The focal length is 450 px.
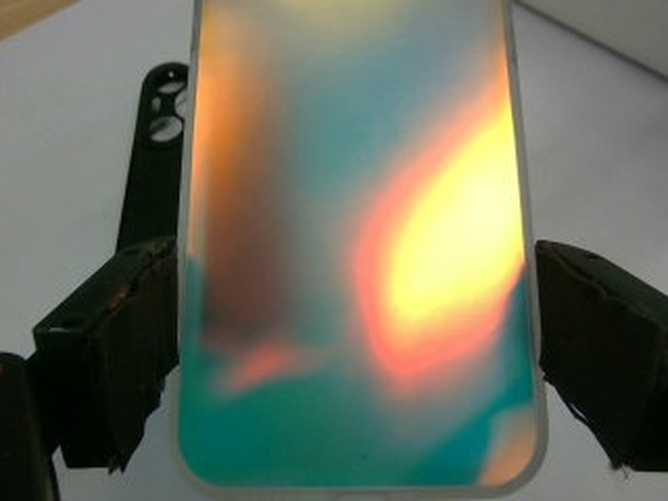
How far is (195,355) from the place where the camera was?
0.270ft

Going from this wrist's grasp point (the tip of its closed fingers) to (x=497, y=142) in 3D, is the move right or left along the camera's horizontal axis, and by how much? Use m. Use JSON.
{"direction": "right", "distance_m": 0.029}

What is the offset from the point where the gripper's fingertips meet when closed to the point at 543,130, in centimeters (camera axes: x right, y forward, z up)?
(10.4, 12.5, 7.0)

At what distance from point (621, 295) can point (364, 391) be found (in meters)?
0.044

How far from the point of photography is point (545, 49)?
26.9 cm

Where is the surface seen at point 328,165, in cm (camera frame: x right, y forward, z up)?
(-0.1, 9.0, 1.7)

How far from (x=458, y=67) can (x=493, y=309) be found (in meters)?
0.050

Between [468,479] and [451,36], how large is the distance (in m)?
0.088

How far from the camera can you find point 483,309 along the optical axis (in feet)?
0.279

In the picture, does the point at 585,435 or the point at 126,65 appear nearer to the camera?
the point at 585,435

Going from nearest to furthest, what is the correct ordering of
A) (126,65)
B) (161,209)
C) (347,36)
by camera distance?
1. (347,36)
2. (161,209)
3. (126,65)

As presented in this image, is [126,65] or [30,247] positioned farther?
[126,65]

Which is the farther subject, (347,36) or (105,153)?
(105,153)

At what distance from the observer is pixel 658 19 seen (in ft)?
0.776

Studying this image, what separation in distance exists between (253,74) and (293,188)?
0.089 feet

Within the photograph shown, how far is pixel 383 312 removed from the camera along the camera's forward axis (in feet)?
0.279

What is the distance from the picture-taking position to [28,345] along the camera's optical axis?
0.591 feet

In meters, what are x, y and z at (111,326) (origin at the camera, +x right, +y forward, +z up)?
(-0.032, 0.064, -0.011)

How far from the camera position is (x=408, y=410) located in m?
0.082

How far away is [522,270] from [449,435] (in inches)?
1.31

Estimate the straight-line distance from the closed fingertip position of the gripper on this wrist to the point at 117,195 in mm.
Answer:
155

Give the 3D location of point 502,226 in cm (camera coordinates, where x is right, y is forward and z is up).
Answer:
(3.2, 8.9, 0.5)

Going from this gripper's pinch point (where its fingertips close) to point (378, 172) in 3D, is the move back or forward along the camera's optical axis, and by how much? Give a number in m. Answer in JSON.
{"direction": "back", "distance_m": 0.024}

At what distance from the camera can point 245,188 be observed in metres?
0.089

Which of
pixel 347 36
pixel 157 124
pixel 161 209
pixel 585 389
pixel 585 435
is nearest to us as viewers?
pixel 585 389

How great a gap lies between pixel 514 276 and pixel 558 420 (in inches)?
4.38

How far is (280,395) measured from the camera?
0.081 m
